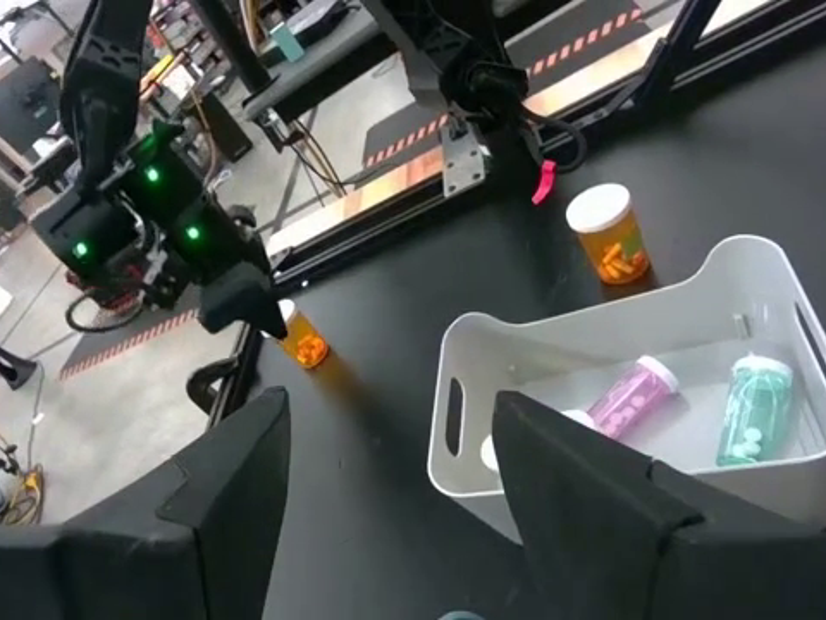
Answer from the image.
<question>Which side of the frame must the teal bottle seen at (x=752, y=400) be shifted toward so it is in line with the gripper?</question>
<answer>left</answer>
<question>State whether the pink bottle seen at (x=630, y=391) appears to the left or right of the gripper in the photo.</question>
<answer>right</answer>
